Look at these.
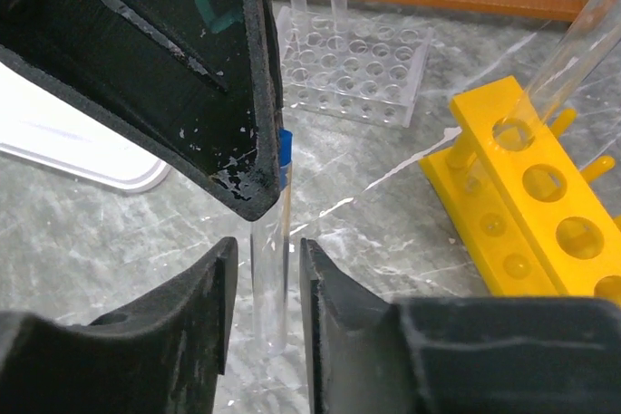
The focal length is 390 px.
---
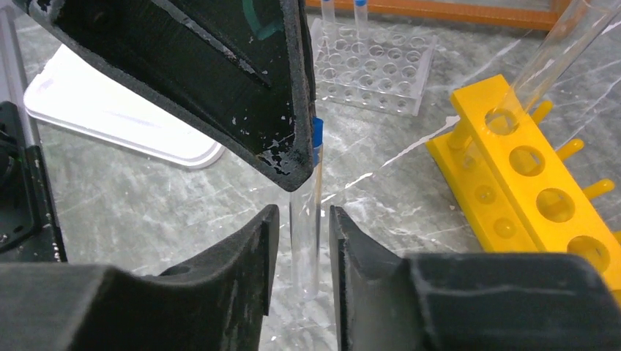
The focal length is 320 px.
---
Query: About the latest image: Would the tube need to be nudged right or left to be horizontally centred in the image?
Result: left
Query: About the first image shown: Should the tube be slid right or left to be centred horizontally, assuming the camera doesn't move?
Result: left
